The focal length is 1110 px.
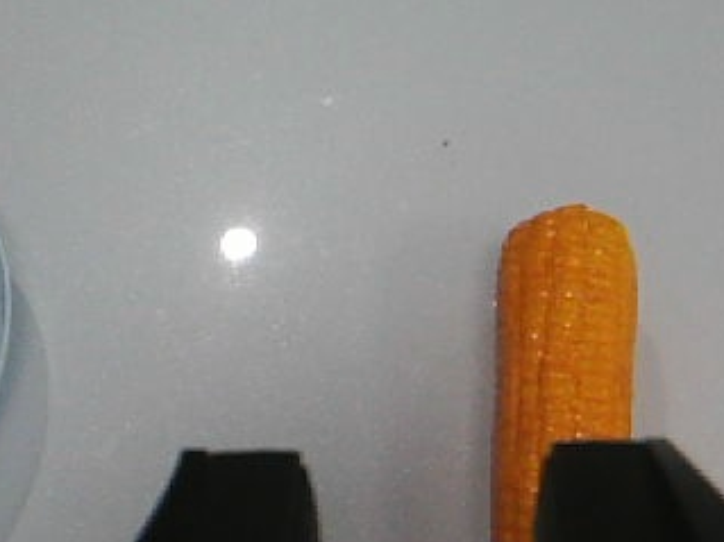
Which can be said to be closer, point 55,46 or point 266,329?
point 266,329

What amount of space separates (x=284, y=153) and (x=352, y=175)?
0.028 meters

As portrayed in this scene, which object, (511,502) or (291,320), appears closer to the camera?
(511,502)

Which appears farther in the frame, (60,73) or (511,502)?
(60,73)

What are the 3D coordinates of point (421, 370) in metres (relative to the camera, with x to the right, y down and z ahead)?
(0.019, 0.033, 0.367)

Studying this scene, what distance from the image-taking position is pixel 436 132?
41.3 cm

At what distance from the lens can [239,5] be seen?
45.2 centimetres

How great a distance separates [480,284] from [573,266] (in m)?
0.055

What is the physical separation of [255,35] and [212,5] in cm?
2.5

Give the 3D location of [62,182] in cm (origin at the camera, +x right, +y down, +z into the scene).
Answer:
(-11.0, -3.3, 41.6)

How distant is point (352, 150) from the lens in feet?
1.353

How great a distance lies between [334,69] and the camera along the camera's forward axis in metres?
0.432

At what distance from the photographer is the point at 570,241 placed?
13.24 inches

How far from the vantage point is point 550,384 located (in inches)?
12.47

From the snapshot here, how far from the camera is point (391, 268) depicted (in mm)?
387

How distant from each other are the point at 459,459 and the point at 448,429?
0.41 inches

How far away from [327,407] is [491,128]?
0.406 feet

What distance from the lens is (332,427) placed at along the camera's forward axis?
14.19 inches

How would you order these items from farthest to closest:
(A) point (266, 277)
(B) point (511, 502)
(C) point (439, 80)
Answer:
1. (C) point (439, 80)
2. (A) point (266, 277)
3. (B) point (511, 502)

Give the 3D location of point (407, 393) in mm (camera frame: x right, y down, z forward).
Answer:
(15, 40, 364)

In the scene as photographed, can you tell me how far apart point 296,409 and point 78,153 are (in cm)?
13.5

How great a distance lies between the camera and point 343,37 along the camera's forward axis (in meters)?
0.440

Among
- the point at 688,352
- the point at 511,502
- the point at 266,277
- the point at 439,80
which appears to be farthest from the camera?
the point at 439,80
